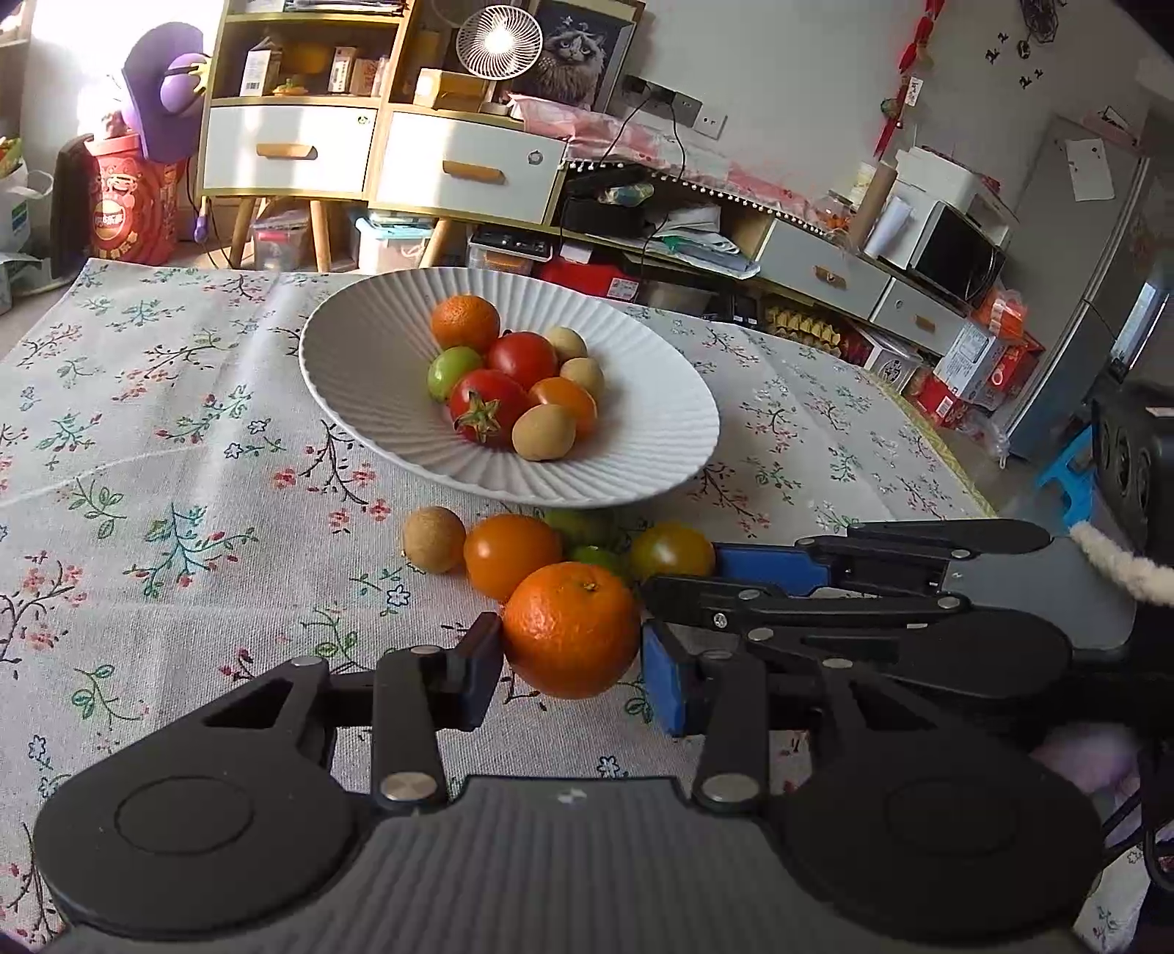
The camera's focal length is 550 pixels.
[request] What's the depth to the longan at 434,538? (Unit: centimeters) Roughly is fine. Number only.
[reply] 19
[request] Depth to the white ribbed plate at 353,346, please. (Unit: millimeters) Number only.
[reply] 243
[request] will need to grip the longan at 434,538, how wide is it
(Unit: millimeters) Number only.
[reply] 23
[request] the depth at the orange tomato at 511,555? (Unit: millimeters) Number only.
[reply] 189
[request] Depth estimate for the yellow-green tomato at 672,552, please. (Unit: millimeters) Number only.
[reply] 202
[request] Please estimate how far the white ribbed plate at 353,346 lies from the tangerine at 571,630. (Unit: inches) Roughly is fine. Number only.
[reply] 7
